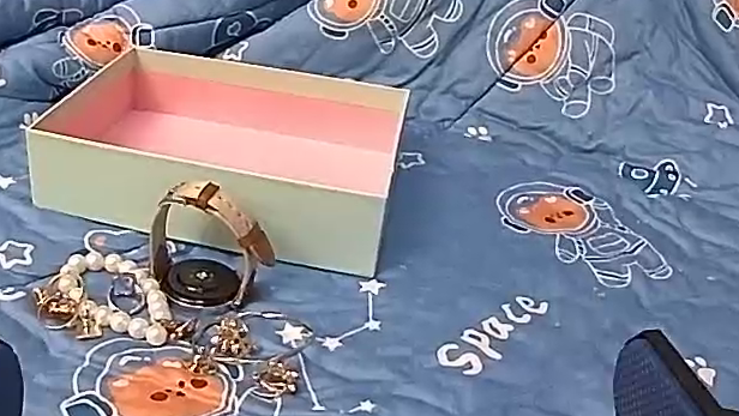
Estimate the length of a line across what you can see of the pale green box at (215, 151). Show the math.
Physical size: about 22.0 cm
Edges: (39, 119), (389, 184)
Size in pixels = sqrt((389 - 39)^2 + (184 - 119)^2) = 356 px
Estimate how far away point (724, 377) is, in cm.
30.5
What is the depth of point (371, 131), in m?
0.502
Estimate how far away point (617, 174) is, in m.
0.495
